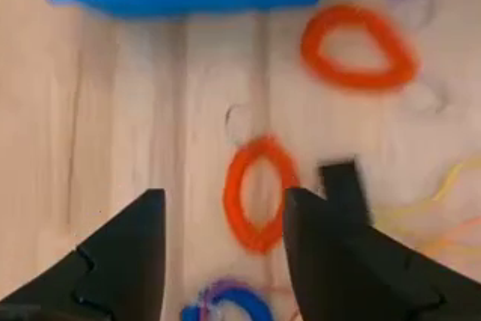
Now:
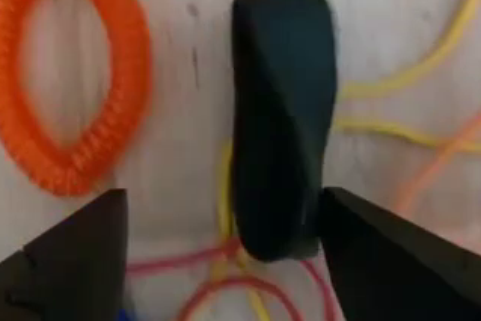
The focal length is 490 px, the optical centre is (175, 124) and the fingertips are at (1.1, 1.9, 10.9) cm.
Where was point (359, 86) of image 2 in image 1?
[390, 207]
